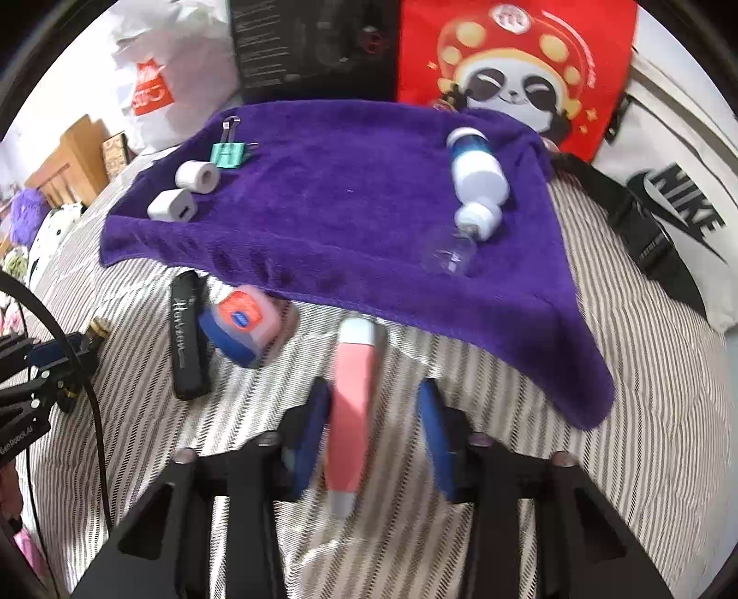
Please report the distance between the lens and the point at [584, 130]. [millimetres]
187 millimetres
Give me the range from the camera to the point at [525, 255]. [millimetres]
152 millimetres
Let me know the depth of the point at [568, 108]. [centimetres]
18 centimetres
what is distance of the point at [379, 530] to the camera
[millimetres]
92 millimetres
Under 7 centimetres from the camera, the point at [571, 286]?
no
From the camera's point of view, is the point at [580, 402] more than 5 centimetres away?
yes
